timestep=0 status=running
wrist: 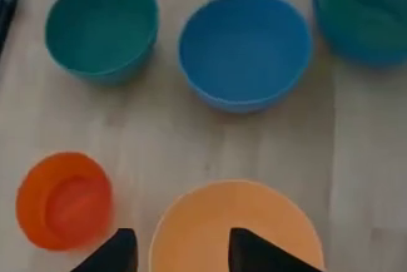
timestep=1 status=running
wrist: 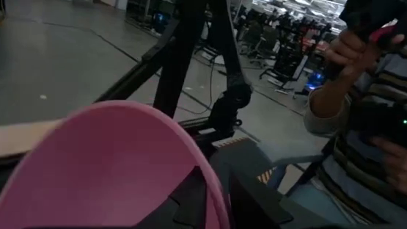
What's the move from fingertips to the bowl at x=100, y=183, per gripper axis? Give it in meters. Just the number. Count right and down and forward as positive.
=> (-0.077, 0.031, 0.045)
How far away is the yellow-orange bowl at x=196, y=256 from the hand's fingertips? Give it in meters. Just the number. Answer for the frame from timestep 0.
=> 0.365
